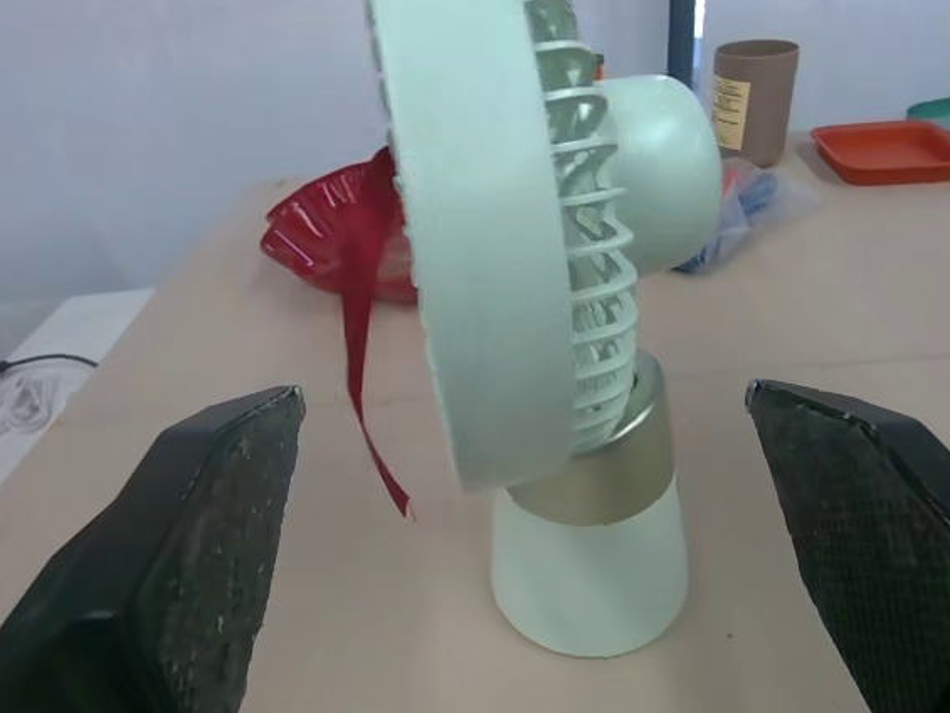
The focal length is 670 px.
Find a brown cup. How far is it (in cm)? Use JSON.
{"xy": [755, 69], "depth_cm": 57.5}
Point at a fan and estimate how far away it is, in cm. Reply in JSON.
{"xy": [554, 184], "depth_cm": 11.0}
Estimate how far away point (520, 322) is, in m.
0.115
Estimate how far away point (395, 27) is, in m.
0.103
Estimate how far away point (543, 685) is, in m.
0.238
